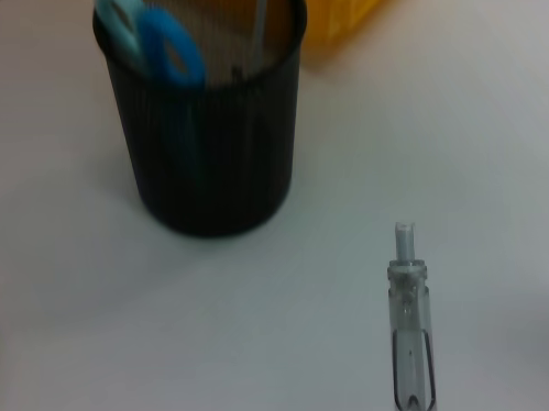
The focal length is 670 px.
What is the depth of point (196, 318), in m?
0.302
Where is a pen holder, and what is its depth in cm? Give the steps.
Pixel: (211, 146)
Edge pixels: (111, 81), (296, 100)
Apparent size = √((296 - 111)² + (100 - 81)²) = 186 px
Real size ≈ 7.7 cm
Distance from the camera = focal length · real size / apparent size = 670 · 7.7 / 186 = 27.7 cm
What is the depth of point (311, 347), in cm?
29.4
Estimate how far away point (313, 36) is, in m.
0.364
